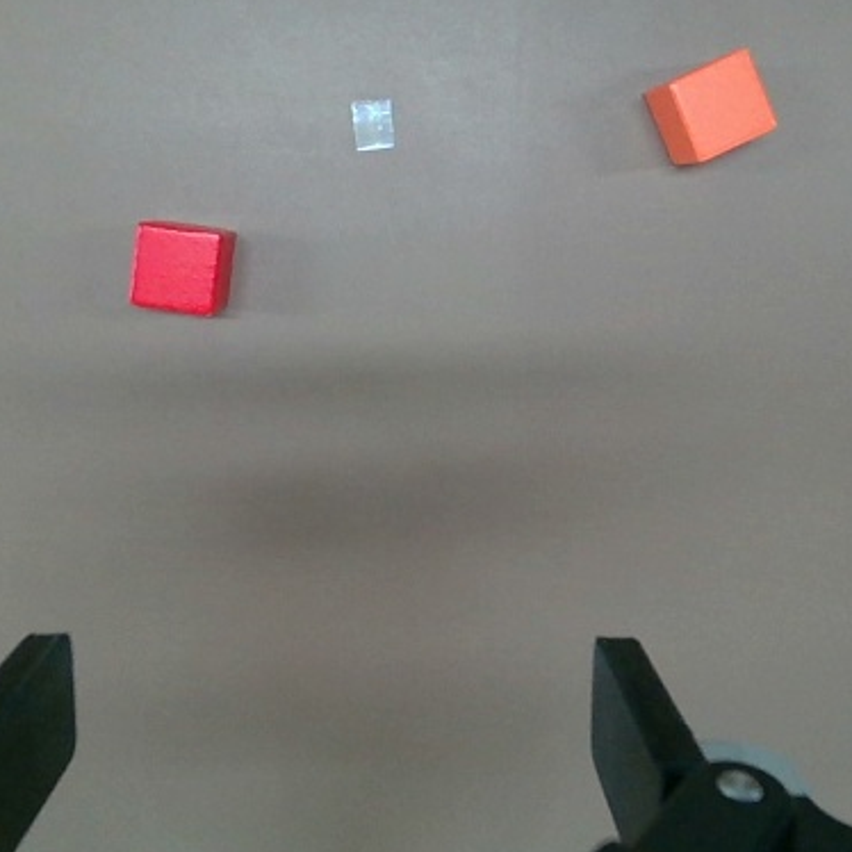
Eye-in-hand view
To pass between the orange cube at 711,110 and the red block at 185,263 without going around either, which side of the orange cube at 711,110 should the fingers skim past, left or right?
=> left
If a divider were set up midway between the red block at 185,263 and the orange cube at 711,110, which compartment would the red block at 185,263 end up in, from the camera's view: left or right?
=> left
